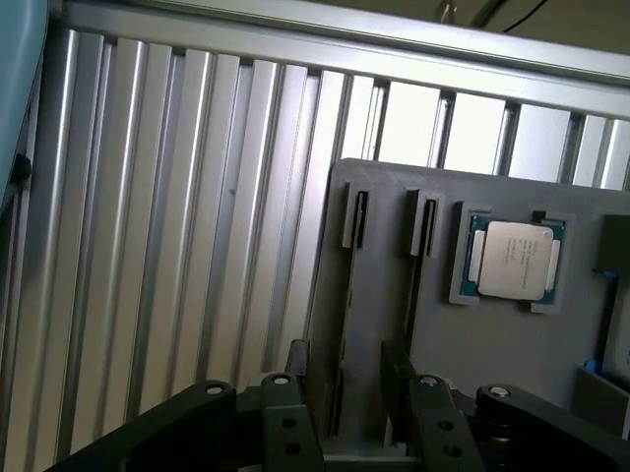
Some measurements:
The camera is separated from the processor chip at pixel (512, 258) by twenty-one centimetres.
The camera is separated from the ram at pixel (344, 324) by twenty-two centimetres.
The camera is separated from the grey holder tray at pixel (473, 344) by twenty-three centimetres.
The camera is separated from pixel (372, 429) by twenty-three centimetres.
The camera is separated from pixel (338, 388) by twenty-two centimetres.
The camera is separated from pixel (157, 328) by twenty-four centimetres.
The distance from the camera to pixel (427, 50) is twenty-three centimetres.
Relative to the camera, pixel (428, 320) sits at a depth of twenty-three centimetres.
